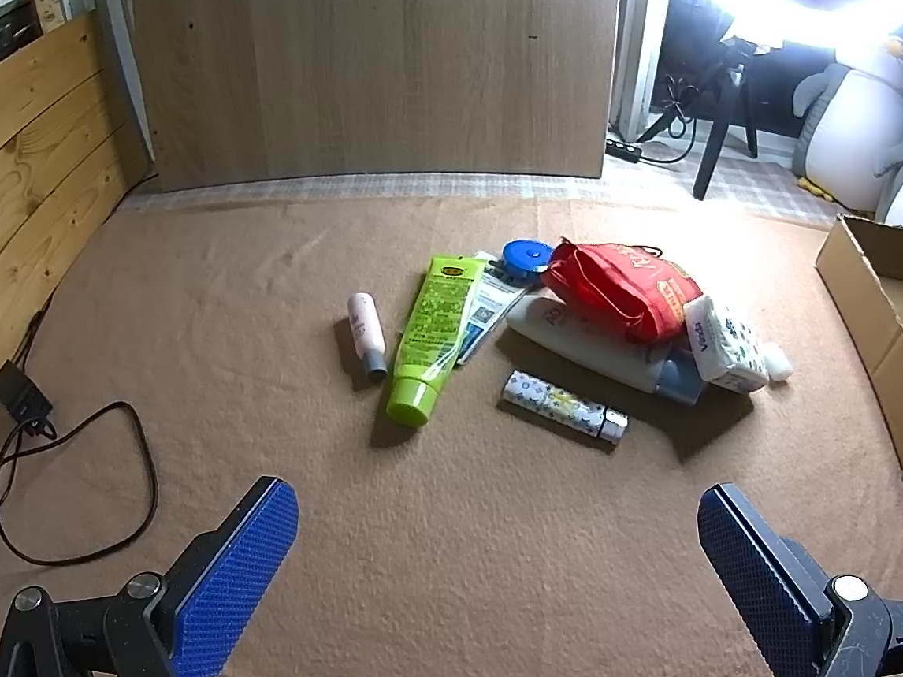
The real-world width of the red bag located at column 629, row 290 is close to 0.098 metres.
